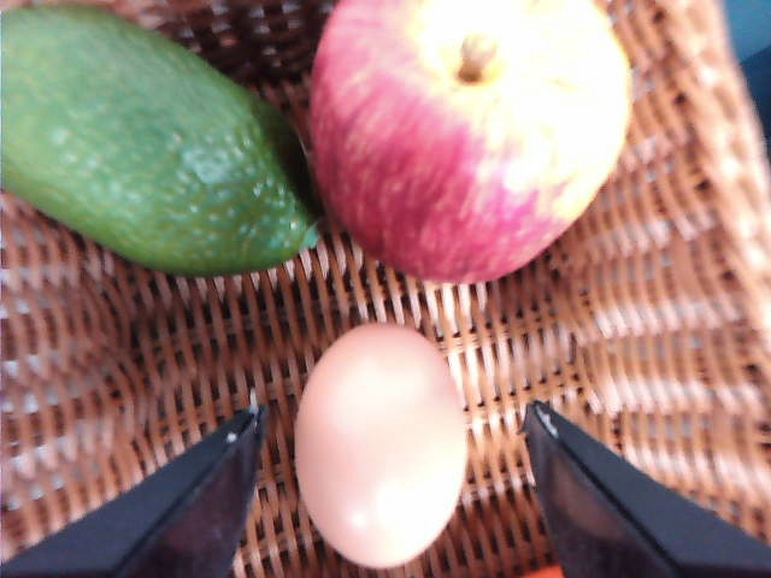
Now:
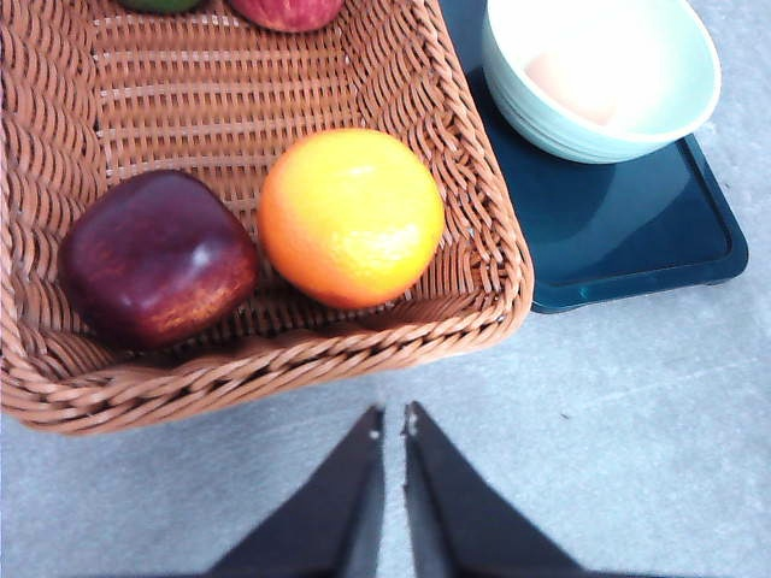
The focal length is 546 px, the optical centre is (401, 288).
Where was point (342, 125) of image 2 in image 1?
hidden
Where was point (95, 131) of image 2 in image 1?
hidden
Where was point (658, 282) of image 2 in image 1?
out of view
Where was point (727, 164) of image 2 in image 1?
out of view
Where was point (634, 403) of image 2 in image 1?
out of view
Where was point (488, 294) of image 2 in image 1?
out of view
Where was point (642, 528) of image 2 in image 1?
out of view
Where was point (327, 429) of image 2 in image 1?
out of view
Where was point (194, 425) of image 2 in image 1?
out of view
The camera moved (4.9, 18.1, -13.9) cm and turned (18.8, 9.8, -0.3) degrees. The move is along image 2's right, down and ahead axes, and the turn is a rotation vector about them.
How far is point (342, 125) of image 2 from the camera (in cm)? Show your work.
In image 1: hidden, so can't triangulate
Depth ≈ 29.6 cm
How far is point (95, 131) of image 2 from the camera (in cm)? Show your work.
In image 1: hidden, so can't triangulate
Depth ≈ 25.8 cm
